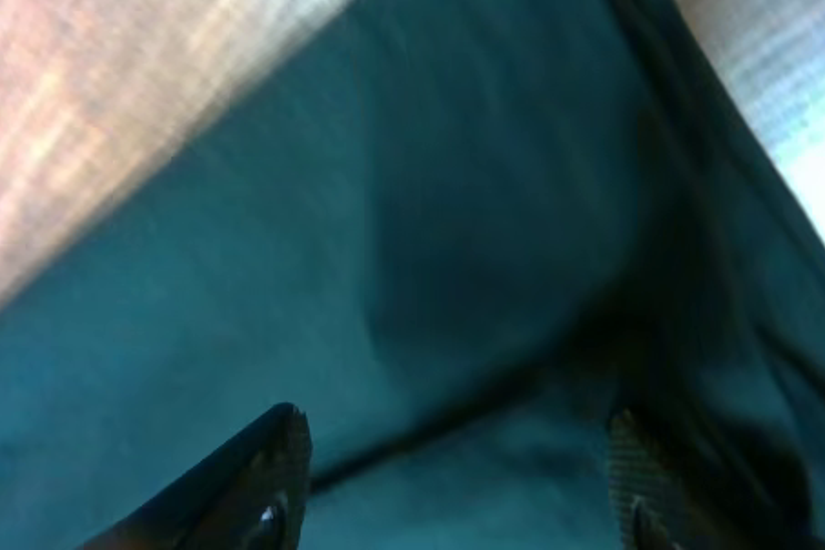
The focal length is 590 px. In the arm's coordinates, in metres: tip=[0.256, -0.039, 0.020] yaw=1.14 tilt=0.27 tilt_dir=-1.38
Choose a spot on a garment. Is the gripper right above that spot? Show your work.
Garment: at (485, 193)
Spot straight below the gripper: (485, 331)
Error right in the picture ≈ -0.001 m
Error up in the picture ≈ 0.029 m
Picture right, in the arm's axes = (cos(yaw), sin(yaw)) = (cos(1.14), sin(1.14)) = (0.418, 0.909)
Picture up, in the arm's axes = (-sin(yaw), cos(yaw)) = (-0.909, 0.418)
Move = error right * picture right + error up * picture up = -0.001 * (0.418, 0.909) + 0.029 * (-0.909, 0.418) = (-0.027, 0.011) m
New position = tip + move = (0.256, -0.039) + (-0.027, 0.011) = (0.229, -0.028) m
Length of the move = sqrt((-0.027)^2 + 0.011^2) = 0.029 m
Lined up (within 0.02 m)? 0.029 >= 0.02, so no
